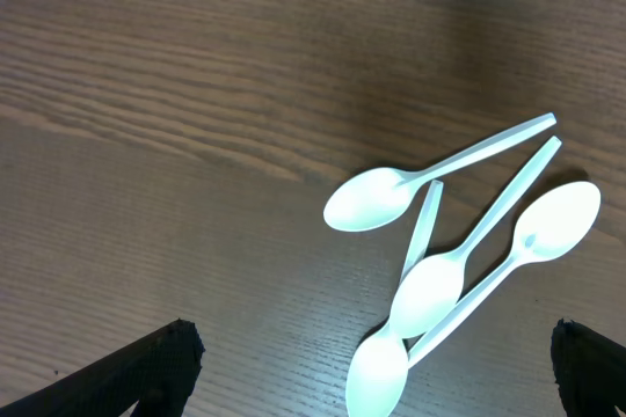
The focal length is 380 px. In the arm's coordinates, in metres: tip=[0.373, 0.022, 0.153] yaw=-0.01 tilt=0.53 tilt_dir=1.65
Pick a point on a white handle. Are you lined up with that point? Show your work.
White handle: at (509, 138)
Where the gripper would land: (381, 277)
Offset right in the picture: about 0.086 m
Offset up in the picture: about 0.094 m
Picture right, in the arm's axes = (cos(yaw), sin(yaw)) = (cos(-0.01), sin(-0.01)) = (1.000, -0.010)
Picture up, in the arm's axes = (-sin(yaw), cos(yaw)) = (0.010, 1.000)
Move = offset right * picture right + offset up * picture up = 0.086 * (1.000, -0.010) + 0.094 * (0.010, 1.000) = (0.087, 0.093) m
Goal = tip + move = (0.373, 0.022) + (0.087, 0.093) = (0.460, 0.115) m
Length of the move = sqrt(0.087^2 + 0.093^2) = 0.127 m
Lined up (within 0.02 m)? 0.127 >= 0.02, so no
